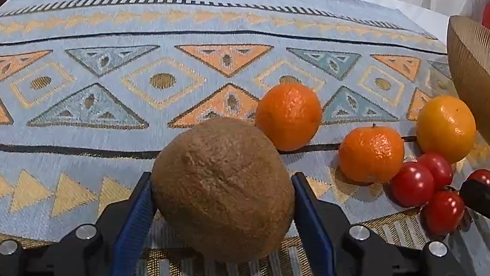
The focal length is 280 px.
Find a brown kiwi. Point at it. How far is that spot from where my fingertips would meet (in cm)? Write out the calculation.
Where the fingertips would meet: at (221, 181), depth ≈ 13.1 cm
Brown kiwi: at (222, 188), depth ≈ 9.3 cm
Forward = object depth − fingertip depth = 9.3 − 13.1 = -3.8 cm
Right of the fingertips ≈ 0.0 cm
Down from the fingertips ≈ -0.8 cm
Distance = √(forward² + right² + down²) = √((-3.8)² + 0.0² + (-0.8)²) = 3.9 cm
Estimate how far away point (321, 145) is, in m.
0.182
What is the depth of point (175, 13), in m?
0.276
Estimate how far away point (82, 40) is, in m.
0.235
